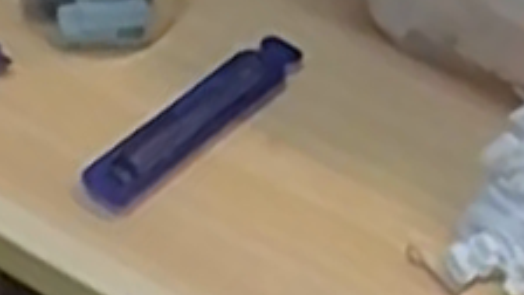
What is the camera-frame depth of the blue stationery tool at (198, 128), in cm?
50.7
